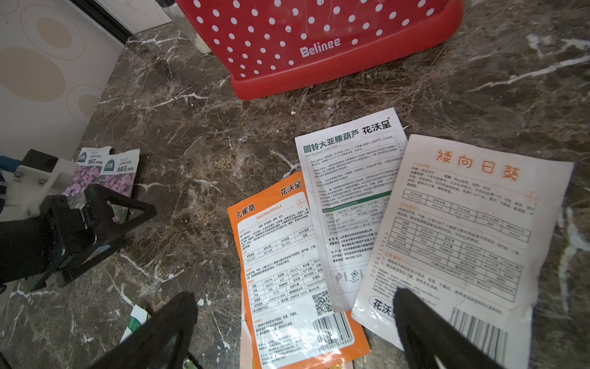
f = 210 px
Quick one: depth of the white-backed packet at pixel column 351, row 191 (m)? Use a full sentence.
Answer:
Measured from the camera, the white-backed packet at pixel column 351, row 191 is 0.214 meters away.
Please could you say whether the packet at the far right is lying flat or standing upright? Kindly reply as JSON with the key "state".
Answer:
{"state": "lying flat"}
Which is further into the scene, the surface at column 196, row 52 or the surface at column 357, row 26? Use a full sentence.
Answer:
Between the surface at column 357, row 26 and the surface at column 196, row 52, the one that lies farther from the camera is the surface at column 196, row 52.
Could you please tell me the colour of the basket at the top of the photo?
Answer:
The basket is red with white dots.
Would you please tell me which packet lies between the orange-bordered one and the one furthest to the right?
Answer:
The white packet with a green stripe
